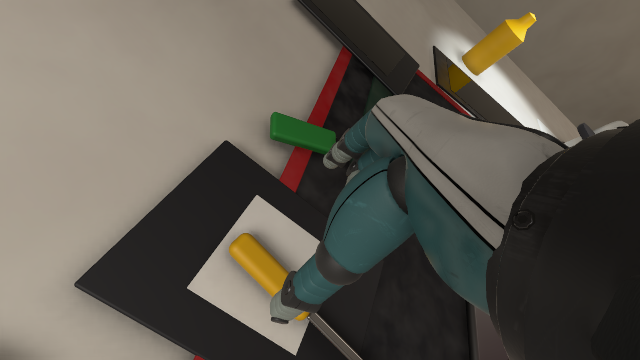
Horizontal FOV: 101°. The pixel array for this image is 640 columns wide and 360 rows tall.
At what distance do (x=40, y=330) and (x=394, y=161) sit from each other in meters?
0.254

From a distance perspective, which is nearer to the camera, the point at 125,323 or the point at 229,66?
the point at 125,323

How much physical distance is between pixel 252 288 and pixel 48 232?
0.530 ft

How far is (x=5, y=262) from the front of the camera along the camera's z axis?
18.3 centimetres

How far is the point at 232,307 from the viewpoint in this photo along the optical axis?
231mm

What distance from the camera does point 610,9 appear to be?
1993 millimetres

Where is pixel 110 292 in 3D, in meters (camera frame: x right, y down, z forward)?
(-0.154, 0.082, 0.195)

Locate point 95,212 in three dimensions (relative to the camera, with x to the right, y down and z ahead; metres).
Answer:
(-0.186, 0.027, 0.221)

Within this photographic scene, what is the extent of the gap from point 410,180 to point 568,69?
10.810 feet

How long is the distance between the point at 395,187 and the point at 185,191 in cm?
22.6

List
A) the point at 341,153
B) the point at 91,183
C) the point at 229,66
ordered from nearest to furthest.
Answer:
the point at 341,153 < the point at 91,183 < the point at 229,66

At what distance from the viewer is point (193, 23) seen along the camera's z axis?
0.367m

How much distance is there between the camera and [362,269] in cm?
10.4

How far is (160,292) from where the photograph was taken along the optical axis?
210 millimetres

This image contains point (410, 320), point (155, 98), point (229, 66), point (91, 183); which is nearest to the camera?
point (91, 183)

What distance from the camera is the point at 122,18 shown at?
31.2 centimetres

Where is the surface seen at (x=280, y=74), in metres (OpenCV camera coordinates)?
(-0.062, -0.166, 0.417)

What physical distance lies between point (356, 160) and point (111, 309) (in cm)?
21.5

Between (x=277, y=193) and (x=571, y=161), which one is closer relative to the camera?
(x=571, y=161)

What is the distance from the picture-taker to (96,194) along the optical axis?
226 millimetres

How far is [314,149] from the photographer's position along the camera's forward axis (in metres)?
0.363

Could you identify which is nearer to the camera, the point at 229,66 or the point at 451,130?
the point at 451,130

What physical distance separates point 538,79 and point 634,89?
2.474 feet
